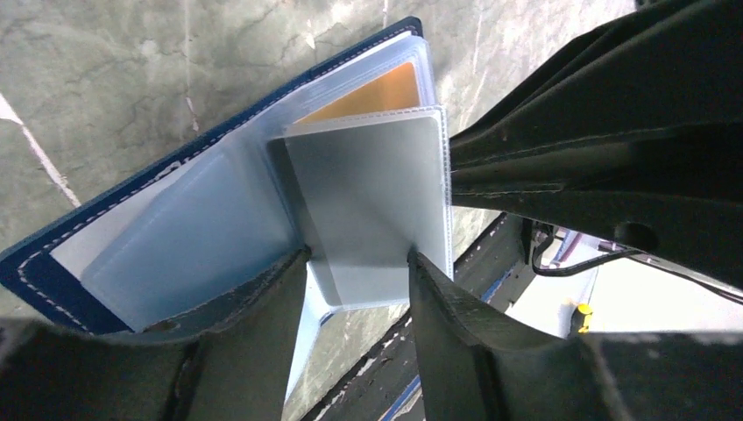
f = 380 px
The gap from the gripper tips to the thin tan credit card at pixel (388, 94) is around 6.3 cm.
